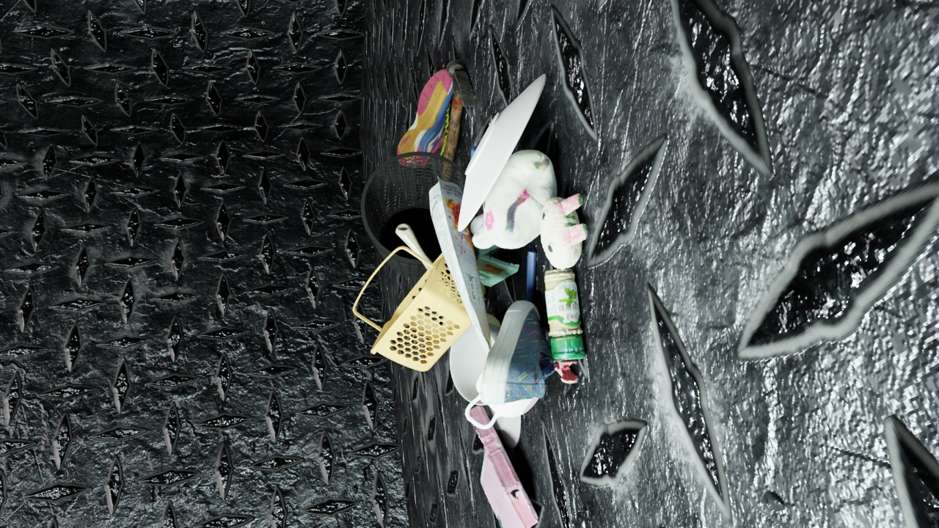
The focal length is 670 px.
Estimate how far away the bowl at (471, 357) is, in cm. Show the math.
Opposite edges: (489, 314), (462, 396)
Real size parallel to the image plane ≈ 14.2 cm
Size in pixels = √((489 - 462)² + (396 - 314)²) = 86 px
Depth = focal length × real size / size in pixels = 670 × 14.2 / 86 = 110.6 cm
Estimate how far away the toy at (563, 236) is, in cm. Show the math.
Opposite edges: (556, 197), (566, 269)
Real size parallel to the image plane ≈ 8.7 cm
Size in pixels = √((566 - 556)² + (269 - 197)²) = 73 px
Depth = focal length × real size / size in pixels = 670 × 8.7 / 73 = 79.8 cm
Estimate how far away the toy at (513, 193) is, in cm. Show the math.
Opposite edges: (541, 152), (482, 249)
Real size parallel to the image plane ≈ 15.2 cm
Size in pixels = √((541 - 482)² + (249 - 152)²) = 114 px
Depth = focal length × real size / size in pixels = 670 × 15.2 / 114 = 89.3 cm
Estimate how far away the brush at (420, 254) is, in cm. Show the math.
Opposite edges: (399, 224), (493, 324)
Real size parallel to the image plane ≈ 24.2 cm
Size in pixels = √((493 - 399)² + (324 - 224)²) = 137 px
Depth = focal length × real size / size in pixels = 670 × 24.2 / 137 = 118.4 cm
